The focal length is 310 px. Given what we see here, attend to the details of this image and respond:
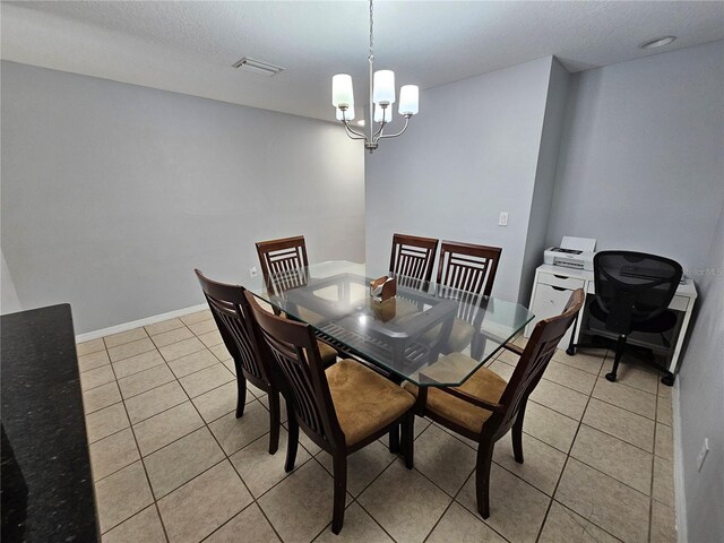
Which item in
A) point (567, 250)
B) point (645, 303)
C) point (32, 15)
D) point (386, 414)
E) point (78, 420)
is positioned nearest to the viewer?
point (78, 420)

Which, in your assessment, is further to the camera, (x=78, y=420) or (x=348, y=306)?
(x=348, y=306)

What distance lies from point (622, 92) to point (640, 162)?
59 centimetres

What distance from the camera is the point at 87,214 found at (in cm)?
275

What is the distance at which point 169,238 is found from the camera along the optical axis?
3.25 meters

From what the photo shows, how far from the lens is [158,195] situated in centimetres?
312

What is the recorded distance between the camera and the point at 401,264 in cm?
270

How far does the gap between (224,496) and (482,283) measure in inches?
79.0

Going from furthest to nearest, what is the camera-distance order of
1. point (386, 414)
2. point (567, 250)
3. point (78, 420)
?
point (567, 250), point (386, 414), point (78, 420)

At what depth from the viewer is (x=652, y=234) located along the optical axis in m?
2.55

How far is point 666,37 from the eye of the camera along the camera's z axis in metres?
2.02

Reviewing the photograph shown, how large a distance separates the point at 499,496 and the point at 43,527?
1.70 metres

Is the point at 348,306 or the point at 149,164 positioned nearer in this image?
the point at 348,306

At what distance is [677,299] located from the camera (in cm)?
222

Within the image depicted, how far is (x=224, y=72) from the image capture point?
8.39ft

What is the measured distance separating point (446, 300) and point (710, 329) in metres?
1.44

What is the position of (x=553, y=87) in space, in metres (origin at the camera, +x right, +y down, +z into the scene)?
(1.53, -1.46, 2.43)

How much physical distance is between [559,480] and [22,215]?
13.6 feet

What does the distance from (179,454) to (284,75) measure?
288cm

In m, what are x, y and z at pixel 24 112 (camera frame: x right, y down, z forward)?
(-2.63, -1.24, 2.38)

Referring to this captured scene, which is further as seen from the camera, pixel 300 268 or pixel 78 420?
pixel 300 268

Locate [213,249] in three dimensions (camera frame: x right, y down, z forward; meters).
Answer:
(-1.76, -0.26, 3.61)

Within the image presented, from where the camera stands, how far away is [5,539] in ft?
1.64
